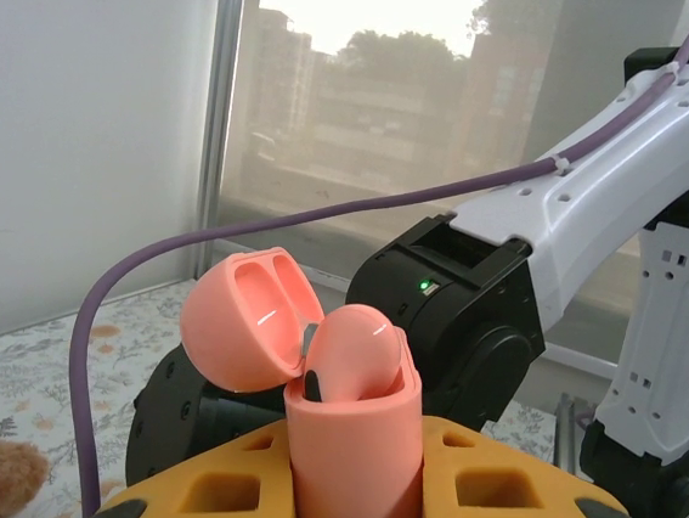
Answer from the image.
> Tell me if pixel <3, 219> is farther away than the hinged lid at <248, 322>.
Yes.
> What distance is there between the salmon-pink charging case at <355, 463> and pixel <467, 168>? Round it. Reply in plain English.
The salmon-pink charging case at <355, 463> and pixel <467, 168> sit about 80 cm from each other.
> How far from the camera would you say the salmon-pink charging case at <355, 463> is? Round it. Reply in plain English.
The camera sees the salmon-pink charging case at <355, 463> at a depth of 7 cm.
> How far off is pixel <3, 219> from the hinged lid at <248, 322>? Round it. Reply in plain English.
The actual distance between the hinged lid at <248, 322> and pixel <3, 219> is close to 74 cm.
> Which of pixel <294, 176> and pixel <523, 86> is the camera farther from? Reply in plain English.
Seen from the camera, of pixel <294, 176> and pixel <523, 86> the further one is pixel <294, 176>.
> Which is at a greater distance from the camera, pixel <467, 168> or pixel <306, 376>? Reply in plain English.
Given pixel <467, 168> and pixel <306, 376>, the farther one from the lens is pixel <467, 168>.
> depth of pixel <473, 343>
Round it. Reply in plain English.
Looking through the camera, pixel <473, 343> is about 19 cm away.
